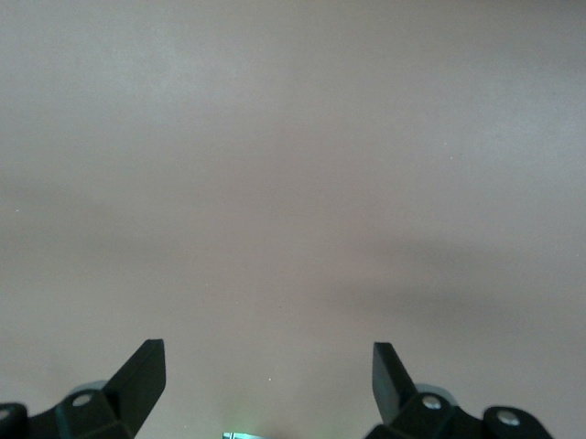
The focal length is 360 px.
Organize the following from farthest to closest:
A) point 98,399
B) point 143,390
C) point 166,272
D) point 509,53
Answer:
1. point 166,272
2. point 509,53
3. point 143,390
4. point 98,399

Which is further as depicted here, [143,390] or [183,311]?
[183,311]

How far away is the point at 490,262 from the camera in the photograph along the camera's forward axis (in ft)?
1.844

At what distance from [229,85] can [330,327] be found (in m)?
0.419

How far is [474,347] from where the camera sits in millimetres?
596

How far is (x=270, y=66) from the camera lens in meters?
0.510

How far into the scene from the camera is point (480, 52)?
493 millimetres

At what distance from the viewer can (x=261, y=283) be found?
58.8 centimetres

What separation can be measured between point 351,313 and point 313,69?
1.275 ft

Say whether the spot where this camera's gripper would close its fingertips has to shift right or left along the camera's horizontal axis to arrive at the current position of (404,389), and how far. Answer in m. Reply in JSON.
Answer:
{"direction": "right", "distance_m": 0.046}

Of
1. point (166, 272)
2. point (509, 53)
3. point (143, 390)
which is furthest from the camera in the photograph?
point (166, 272)

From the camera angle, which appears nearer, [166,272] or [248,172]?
[248,172]

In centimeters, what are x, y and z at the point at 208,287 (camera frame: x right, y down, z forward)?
(-14.6, 11.2, 59.3)

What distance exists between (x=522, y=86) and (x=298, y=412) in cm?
64.6

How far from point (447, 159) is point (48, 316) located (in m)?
0.719

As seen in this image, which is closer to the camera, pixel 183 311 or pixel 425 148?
pixel 425 148

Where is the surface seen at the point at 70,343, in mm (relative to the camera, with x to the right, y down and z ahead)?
(-404, 220, 630)

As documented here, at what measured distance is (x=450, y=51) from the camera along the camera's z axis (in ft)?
1.624

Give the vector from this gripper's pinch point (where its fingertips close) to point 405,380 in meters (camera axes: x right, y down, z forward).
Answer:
(0.047, -0.007, -0.049)

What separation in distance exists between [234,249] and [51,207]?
30.7 cm

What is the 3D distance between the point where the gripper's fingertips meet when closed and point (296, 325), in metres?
0.454

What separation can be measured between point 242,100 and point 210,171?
0.118 metres

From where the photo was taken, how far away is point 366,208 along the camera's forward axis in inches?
21.71

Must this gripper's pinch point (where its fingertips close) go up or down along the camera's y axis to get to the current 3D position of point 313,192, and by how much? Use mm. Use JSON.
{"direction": "up", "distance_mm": 104}

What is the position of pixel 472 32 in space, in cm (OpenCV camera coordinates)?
(24.7, -26.2, 48.8)

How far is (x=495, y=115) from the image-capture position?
1.679 ft

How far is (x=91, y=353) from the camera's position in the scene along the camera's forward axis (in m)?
0.633
